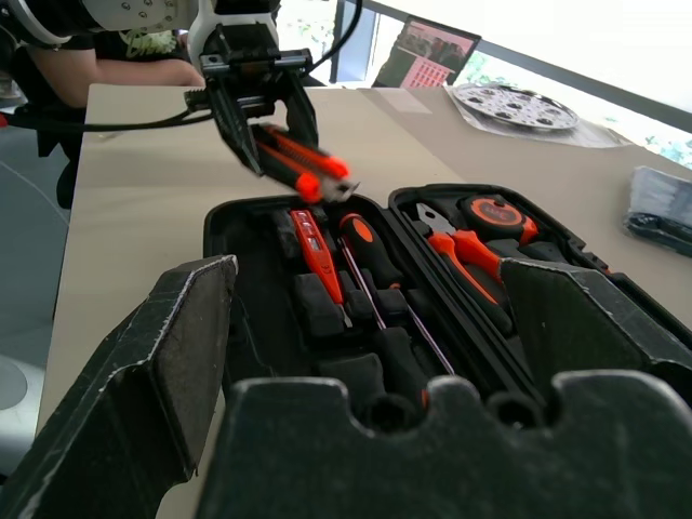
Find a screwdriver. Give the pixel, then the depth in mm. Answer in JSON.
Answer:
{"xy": [368, 254], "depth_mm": 308}

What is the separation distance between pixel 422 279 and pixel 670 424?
0.805 ft

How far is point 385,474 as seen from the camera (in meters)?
0.041

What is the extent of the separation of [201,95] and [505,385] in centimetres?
27.5

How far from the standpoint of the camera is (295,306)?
270 mm

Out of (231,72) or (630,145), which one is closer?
(231,72)

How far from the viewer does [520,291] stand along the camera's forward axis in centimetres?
9.2

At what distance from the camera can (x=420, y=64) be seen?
998mm

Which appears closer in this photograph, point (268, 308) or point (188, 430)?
point (188, 430)

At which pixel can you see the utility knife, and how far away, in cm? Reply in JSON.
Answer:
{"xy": [303, 165], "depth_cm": 30.3}

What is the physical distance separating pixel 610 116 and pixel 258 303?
2.576 feet

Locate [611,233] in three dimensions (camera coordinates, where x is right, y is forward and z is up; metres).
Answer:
(0.281, 0.439, 0.027)

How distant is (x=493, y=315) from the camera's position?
0.873ft

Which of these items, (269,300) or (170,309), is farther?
(269,300)

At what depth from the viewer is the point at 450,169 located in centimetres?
51.2

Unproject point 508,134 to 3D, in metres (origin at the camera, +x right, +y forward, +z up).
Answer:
(0.255, 0.646, 0.190)

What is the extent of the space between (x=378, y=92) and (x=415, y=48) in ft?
1.124

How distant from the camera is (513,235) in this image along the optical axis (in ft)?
1.168

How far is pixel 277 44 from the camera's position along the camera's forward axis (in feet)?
0.924
